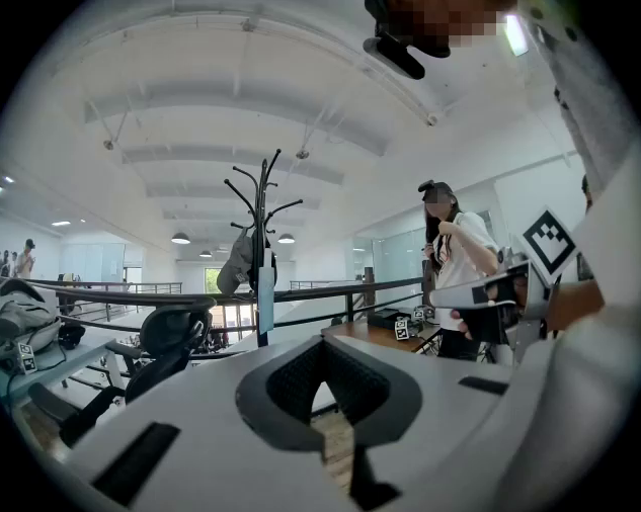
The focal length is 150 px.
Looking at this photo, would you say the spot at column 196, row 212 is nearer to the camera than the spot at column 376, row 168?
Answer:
No.
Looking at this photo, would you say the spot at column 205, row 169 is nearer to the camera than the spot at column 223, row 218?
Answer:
Yes.
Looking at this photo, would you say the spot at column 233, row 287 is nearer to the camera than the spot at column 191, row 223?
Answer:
Yes.
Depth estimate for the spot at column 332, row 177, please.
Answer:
3.71 m.
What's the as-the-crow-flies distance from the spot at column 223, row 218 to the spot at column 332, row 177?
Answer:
3.62 m.
